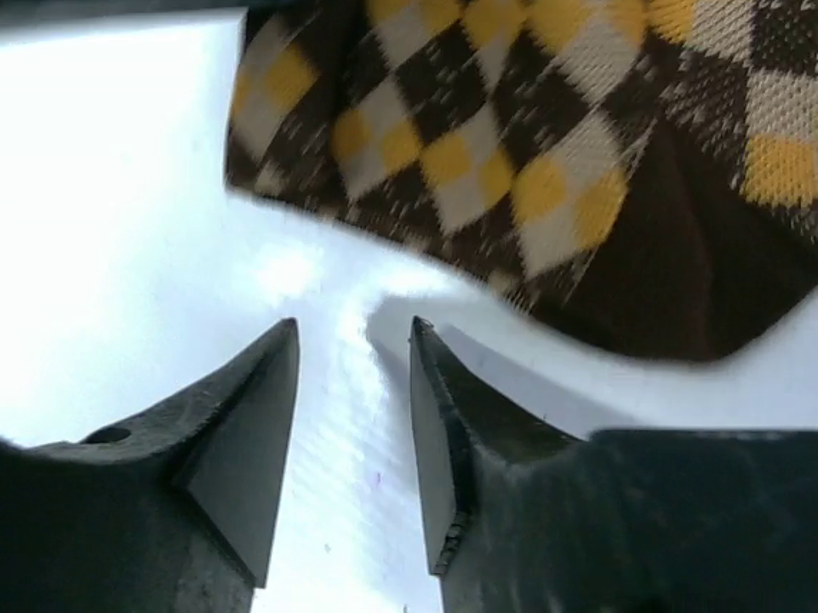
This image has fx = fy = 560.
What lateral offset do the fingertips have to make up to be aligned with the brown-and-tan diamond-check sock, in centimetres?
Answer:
5.0 centimeters right
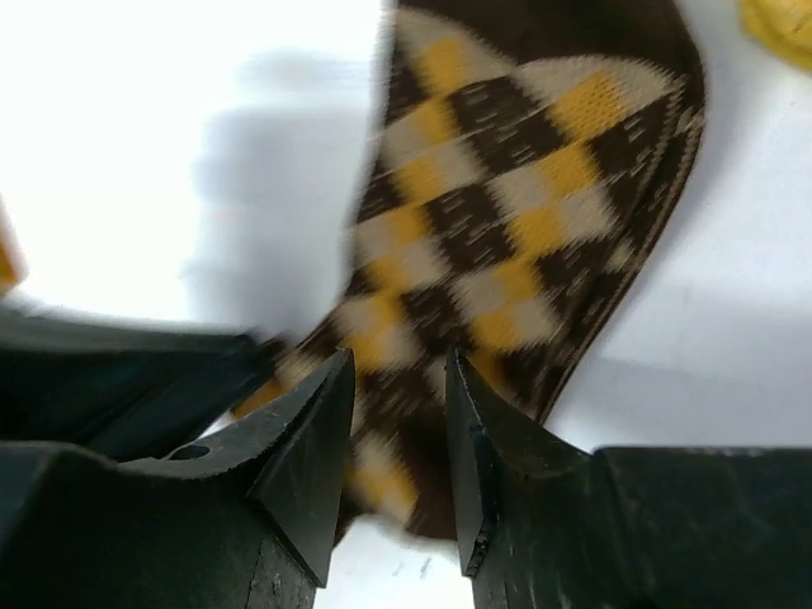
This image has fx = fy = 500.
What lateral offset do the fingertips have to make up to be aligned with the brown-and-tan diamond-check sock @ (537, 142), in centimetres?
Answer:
3.6 centimeters right
